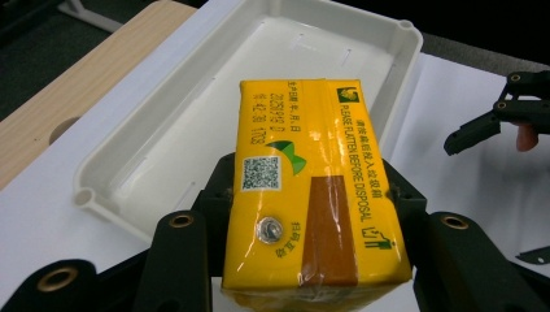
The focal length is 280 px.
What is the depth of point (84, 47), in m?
1.506
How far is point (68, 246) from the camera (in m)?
0.226
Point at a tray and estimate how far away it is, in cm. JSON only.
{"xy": [286, 39], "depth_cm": 35.3}
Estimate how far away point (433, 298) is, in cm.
6.5
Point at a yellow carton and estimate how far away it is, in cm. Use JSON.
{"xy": [315, 255], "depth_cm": 6.7}
